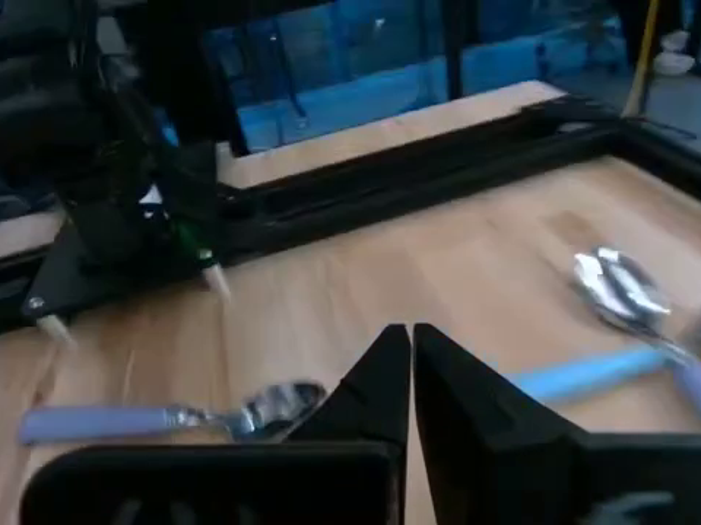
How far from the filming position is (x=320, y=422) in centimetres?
6.3

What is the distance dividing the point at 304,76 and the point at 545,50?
1558mm

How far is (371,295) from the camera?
0.285m

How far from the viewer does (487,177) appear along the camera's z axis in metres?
0.350

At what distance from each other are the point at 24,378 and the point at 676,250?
38.7cm

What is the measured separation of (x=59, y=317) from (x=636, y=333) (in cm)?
33.4

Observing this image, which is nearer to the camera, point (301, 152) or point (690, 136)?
point (301, 152)

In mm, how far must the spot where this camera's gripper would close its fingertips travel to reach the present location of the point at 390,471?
75

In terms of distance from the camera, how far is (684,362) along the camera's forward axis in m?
0.204

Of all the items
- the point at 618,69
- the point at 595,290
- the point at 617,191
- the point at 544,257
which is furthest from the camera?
the point at 618,69

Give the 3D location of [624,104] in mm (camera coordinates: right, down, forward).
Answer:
(1372, -794, 2315)

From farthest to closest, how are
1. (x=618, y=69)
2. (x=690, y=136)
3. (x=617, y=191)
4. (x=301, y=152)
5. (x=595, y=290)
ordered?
1. (x=618, y=69)
2. (x=690, y=136)
3. (x=301, y=152)
4. (x=617, y=191)
5. (x=595, y=290)

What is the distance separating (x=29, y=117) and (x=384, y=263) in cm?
20.8

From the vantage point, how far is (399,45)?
3071 millimetres

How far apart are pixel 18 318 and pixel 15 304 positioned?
0.010m

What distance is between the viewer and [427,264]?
29.8cm

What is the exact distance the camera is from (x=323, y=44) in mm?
3042

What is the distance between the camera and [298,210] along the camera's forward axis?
1.165ft

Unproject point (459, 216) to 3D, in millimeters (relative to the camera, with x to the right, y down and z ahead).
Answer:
(77, -33, 334)

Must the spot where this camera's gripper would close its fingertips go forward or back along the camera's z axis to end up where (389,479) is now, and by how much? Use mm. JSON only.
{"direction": "back", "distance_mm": 74}

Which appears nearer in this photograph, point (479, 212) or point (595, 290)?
point (595, 290)

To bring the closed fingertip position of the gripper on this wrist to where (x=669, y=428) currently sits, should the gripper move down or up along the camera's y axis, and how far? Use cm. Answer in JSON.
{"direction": "down", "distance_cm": 4.9}

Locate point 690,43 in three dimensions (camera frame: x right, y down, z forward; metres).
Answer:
(1.825, -1.182, 2.463)

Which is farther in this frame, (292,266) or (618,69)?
(618,69)

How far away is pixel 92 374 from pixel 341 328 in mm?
146

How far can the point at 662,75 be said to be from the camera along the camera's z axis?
251.7cm

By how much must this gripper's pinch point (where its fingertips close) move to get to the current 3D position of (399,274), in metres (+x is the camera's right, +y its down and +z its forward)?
(0.016, -0.011, 0.186)
